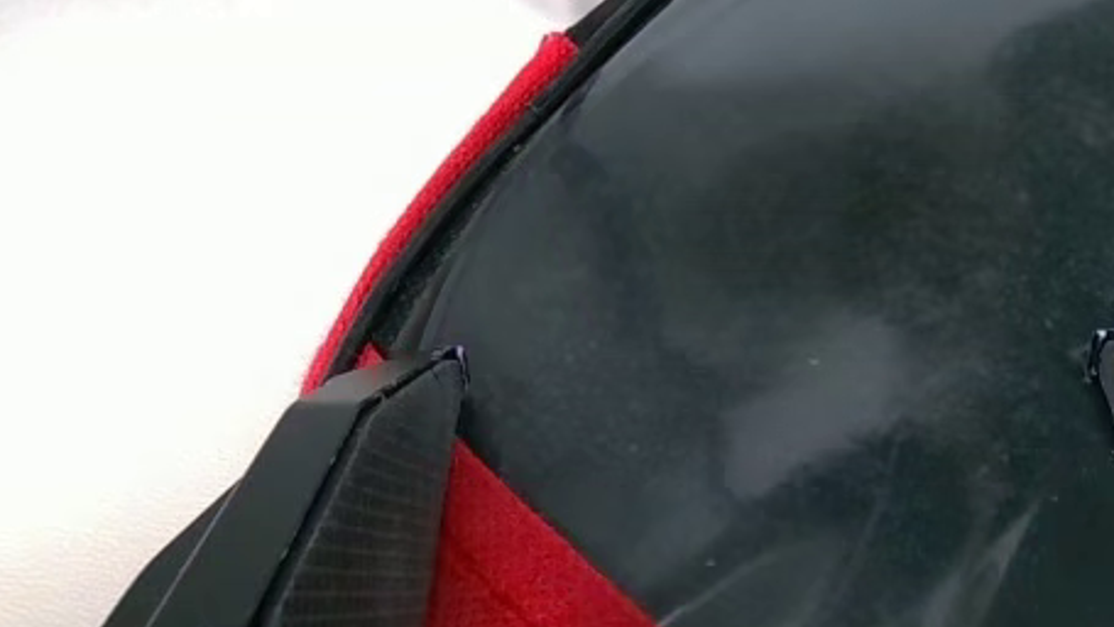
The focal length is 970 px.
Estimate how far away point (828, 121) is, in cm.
11.8
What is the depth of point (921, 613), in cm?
9.3
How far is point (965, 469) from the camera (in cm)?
10.0
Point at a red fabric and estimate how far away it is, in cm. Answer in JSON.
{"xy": [557, 47], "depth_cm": 11.9}
